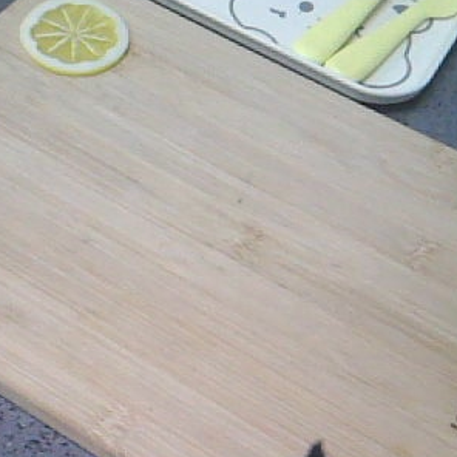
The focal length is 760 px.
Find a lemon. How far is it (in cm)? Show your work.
Location: (73, 34)
Endpoints: (20, 36), (127, 36)
Size in the image = 127 − 20 = 107 px
Real size ≈ 5.7 cm
Distance = focal length × real size / size in the image = 760 × 5.7 / 107 = 40.5 cm
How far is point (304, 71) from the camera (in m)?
0.421
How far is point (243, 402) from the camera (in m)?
0.313
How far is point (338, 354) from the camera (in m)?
0.328
